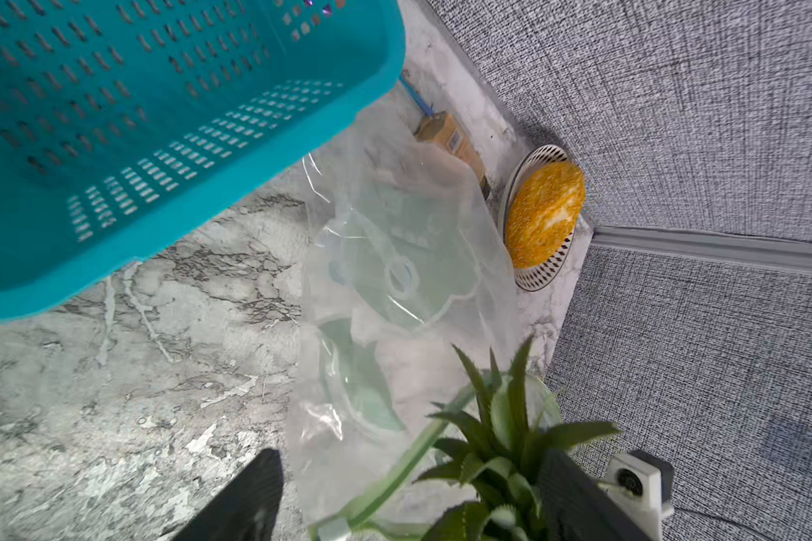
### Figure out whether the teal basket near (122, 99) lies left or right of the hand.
Left.

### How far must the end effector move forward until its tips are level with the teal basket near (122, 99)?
17.4 centimetres.

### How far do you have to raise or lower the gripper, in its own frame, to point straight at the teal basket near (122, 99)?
8.8 centimetres up.

